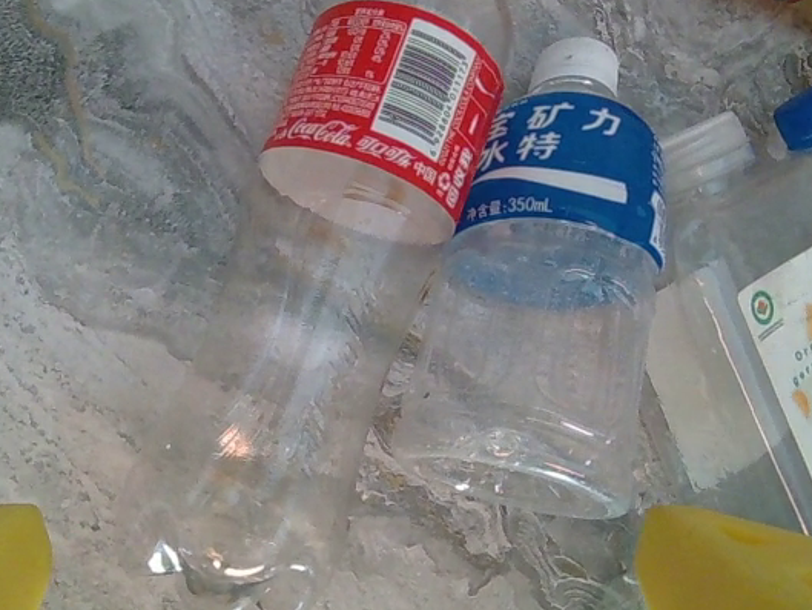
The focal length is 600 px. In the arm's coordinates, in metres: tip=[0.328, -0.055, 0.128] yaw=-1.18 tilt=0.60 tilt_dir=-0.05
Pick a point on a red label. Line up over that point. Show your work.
Red label: at (379, 114)
Going straight down, the gripper lands at: (247, 448)
Offset right in the image: about 0.026 m
Offset up in the image: about 0.091 m
Image right, in the arm's axes = (cos(yaw), sin(yaw)) = (cos(-1.18), sin(-1.18)) = (0.381, -0.925)
Image up, in the arm's axes = (-sin(yaw), cos(yaw)) = (0.925, 0.381)
Move = offset right * image right + offset up * image up = 0.026 * (0.381, -0.925) + 0.091 * (0.925, 0.381) = (0.094, 0.011) m
Target = tip + move = (0.328, -0.055) + (0.094, 0.011) = (0.422, -0.044) m
Length of the move = sqrt(0.094^2 + 0.011^2) = 0.095 m
Lined up before moving (within 0.02 m)? 0.095 >= 0.02, so no
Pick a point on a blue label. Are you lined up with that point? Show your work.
Blue label: at (556, 174)
Going straight down, the gripper lands at: (247, 448)
Offset right in the image: about 0.080 m
Offset up in the image: about 0.082 m
Image right, in the arm's axes = (cos(yaw), sin(yaw)) = (cos(-1.18), sin(-1.18)) = (0.381, -0.925)
Image up, in the arm's axes = (-sin(yaw), cos(yaw)) = (0.925, 0.381)
Move = offset right * image right + offset up * image up = 0.080 * (0.381, -0.925) + 0.082 * (0.925, 0.381) = (0.106, -0.043) m
Target = tip + move = (0.328, -0.055) + (0.106, -0.043) = (0.434, -0.098) m
Length of the move = sqrt(0.106^2 + (-0.043)^2) = 0.114 m
Lined up (within 0.02 m)? 0.114 >= 0.02, so no
